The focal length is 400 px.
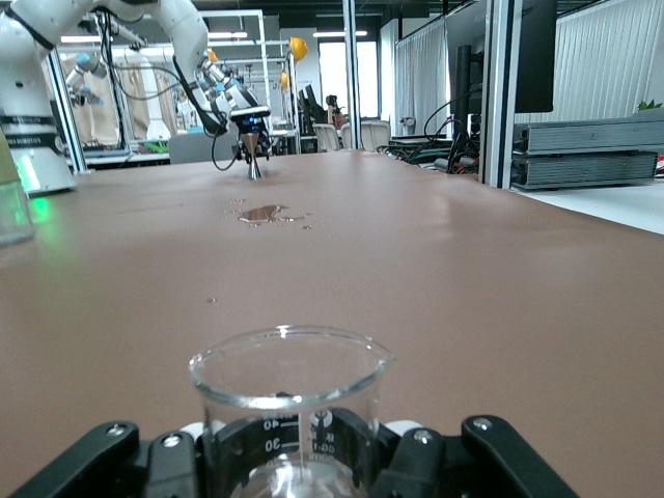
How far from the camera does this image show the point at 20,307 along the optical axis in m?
0.354

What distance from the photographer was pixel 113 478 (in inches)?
3.77

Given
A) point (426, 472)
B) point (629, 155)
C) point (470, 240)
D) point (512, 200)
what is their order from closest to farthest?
point (426, 472)
point (470, 240)
point (512, 200)
point (629, 155)

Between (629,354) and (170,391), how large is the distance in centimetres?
26.9

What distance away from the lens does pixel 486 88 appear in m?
0.650

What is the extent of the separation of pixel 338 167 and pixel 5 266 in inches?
34.64

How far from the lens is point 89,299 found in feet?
1.189

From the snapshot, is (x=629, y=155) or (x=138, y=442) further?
(x=629, y=155)

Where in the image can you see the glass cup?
(292,398)

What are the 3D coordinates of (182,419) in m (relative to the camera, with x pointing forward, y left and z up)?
(0.205, 0.078, -0.087)

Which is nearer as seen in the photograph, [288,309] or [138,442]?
[138,442]

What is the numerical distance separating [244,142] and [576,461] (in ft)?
3.457

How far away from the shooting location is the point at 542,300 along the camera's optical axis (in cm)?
30.7

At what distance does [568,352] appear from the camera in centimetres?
24.0

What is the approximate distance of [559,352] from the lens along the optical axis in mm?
241

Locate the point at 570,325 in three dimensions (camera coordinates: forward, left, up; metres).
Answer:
(0.270, -0.160, -0.051)

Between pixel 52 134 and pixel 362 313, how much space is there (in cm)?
107.7

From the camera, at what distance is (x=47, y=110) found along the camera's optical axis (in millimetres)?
1000
